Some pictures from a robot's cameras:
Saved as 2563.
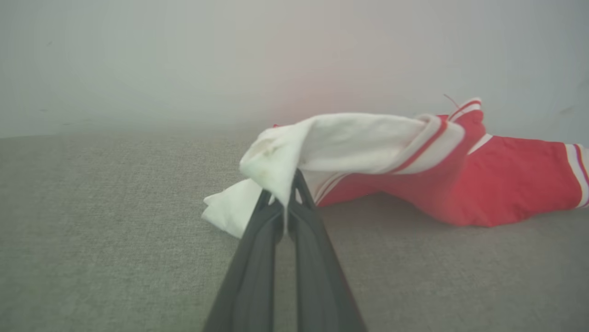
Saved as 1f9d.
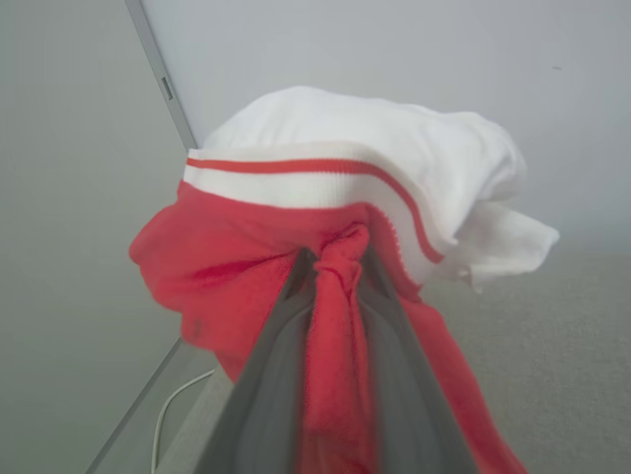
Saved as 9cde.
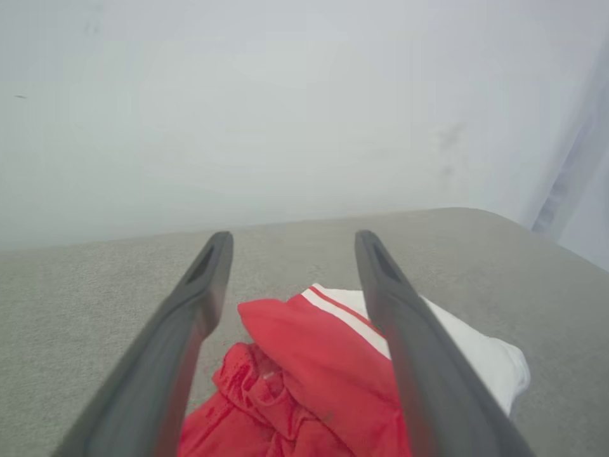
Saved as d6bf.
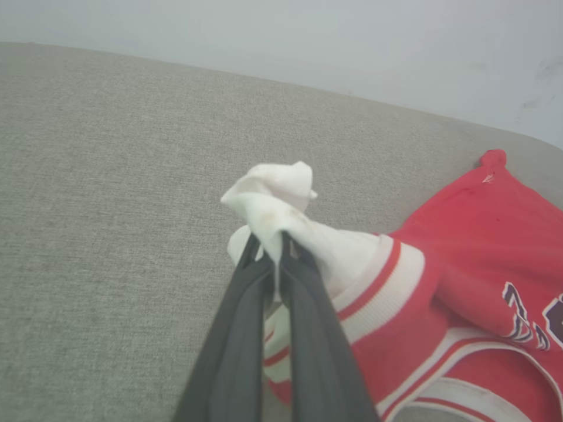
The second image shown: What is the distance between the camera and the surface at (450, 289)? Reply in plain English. The camera is 32.3 cm from the surface at (450, 289).
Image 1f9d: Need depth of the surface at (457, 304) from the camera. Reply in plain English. The depth is 30.8 cm.
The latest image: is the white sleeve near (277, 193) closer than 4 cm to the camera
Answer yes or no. No
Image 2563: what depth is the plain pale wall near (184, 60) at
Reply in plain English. 33.6 cm.
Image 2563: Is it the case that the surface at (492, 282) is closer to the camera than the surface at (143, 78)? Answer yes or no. Yes
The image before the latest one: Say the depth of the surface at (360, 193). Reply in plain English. I'd say 70.7 cm.
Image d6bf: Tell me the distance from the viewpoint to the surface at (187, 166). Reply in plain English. I'd say 23.4 cm.
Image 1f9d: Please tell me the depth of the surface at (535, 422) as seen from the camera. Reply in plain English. Approximately 21.4 cm.
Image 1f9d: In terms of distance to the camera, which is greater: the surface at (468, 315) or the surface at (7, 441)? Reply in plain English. The surface at (7, 441), it's more distant.
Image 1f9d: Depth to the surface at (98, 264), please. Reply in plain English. Somewhere near 52.8 cm.
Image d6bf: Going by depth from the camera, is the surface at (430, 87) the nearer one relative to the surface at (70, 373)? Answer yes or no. No
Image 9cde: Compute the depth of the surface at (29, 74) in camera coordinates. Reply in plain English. 40.0 cm.
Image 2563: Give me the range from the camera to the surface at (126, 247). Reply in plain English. 15.0 cm, roughly.
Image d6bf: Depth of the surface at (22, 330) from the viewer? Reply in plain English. It's about 14.0 cm away.
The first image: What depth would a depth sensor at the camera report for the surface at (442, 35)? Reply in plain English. The depth is 33.7 cm.
